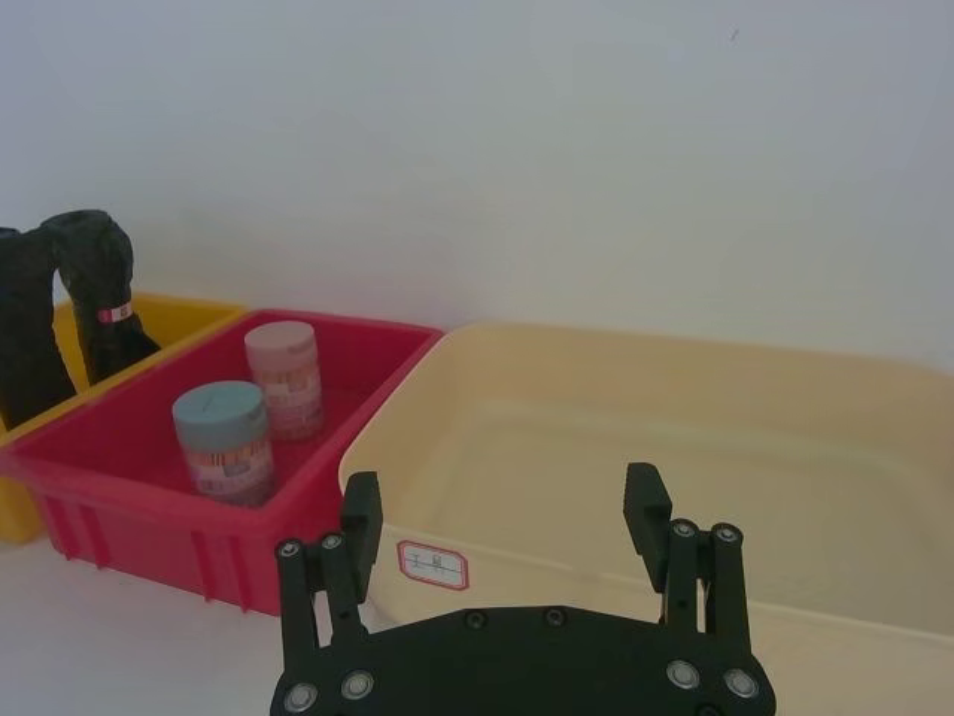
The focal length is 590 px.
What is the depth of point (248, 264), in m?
0.52
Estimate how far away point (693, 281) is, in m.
0.42
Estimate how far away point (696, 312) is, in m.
0.43
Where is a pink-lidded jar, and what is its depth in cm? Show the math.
Position in the image: (279, 349)
Opposite edges: (277, 323), (296, 439)
Apparent size = sqrt((296 - 277)^2 + (439 - 323)^2) = 118 px
Actual size ≈ 8.8 cm
Distance = focal length * actual size / apparent size = 590 * 8.8 / 118 = 44.0 cm
